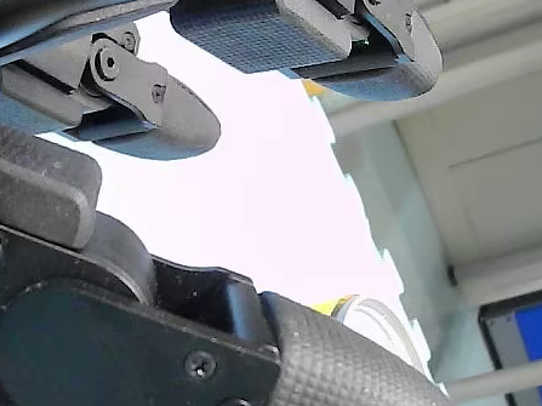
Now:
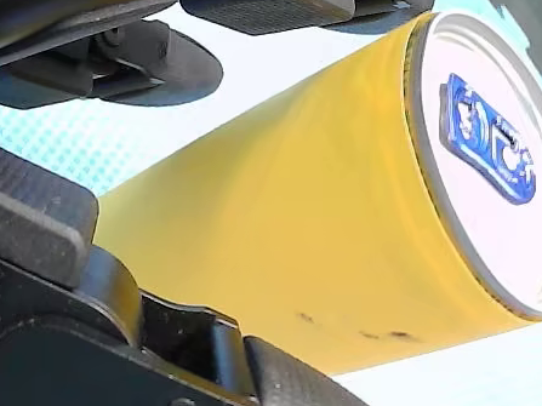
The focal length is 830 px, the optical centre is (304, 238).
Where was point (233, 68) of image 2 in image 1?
hidden
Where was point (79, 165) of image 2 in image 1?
out of view
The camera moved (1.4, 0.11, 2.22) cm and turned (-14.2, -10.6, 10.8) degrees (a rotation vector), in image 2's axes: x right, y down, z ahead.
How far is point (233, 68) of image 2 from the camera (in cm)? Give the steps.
Same point in image 1: hidden, so can't triangulate
Estimated depth ≈ 25.3 cm
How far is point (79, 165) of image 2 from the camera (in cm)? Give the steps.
Same point in image 1: out of view, so can't triangulate
Estimated depth ≈ 20.0 cm
